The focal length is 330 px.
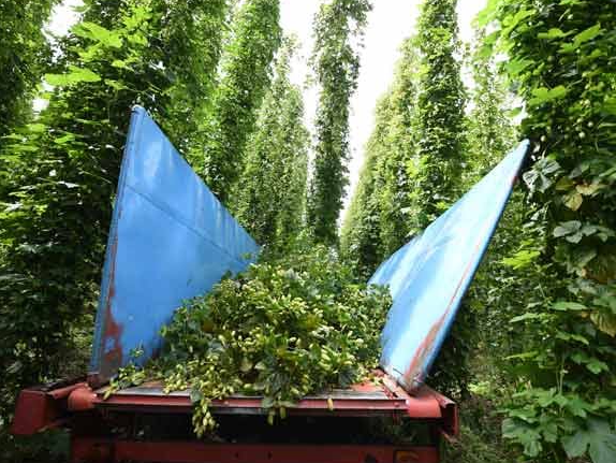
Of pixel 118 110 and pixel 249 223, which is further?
pixel 249 223

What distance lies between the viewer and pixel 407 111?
1093cm

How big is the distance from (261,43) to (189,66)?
4840mm

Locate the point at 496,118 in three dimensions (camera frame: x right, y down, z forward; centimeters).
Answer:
(367, -220, 645)

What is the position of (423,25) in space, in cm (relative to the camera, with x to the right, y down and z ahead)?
(185, -330, 527)

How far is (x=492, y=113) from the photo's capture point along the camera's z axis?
254 inches

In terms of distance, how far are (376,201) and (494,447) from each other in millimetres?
8959

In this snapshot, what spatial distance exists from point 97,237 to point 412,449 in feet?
8.24

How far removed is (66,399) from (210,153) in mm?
5477

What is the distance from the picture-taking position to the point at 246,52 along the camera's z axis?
716 centimetres

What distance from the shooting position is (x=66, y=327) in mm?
2343

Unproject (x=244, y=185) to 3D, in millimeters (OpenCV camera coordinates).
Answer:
(-2338, -1692, 11981)

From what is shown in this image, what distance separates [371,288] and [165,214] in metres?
2.66

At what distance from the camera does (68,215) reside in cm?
233

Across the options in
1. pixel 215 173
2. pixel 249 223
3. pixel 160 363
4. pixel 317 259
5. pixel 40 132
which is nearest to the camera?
pixel 160 363

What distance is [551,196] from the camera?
186 centimetres

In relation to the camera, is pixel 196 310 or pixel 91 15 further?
pixel 91 15

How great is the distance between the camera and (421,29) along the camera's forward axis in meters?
5.29

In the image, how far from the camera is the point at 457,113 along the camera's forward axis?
4713mm

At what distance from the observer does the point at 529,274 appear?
218 cm

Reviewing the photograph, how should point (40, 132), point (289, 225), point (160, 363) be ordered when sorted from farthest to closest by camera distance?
point (289, 225)
point (40, 132)
point (160, 363)

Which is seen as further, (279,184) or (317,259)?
(279,184)

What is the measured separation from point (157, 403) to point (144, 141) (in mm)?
1551
